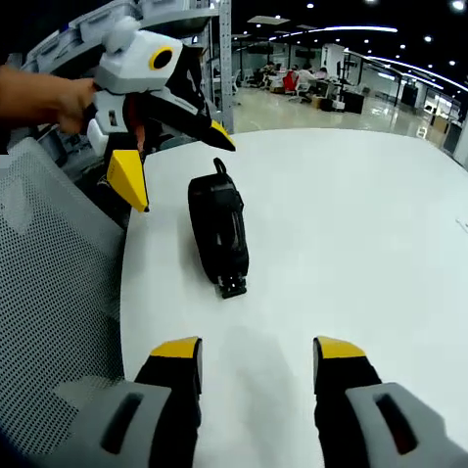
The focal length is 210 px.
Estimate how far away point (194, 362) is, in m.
0.078
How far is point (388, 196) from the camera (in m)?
0.311
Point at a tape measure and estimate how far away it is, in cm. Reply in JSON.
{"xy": [218, 230], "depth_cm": 17.1}
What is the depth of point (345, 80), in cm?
362.4
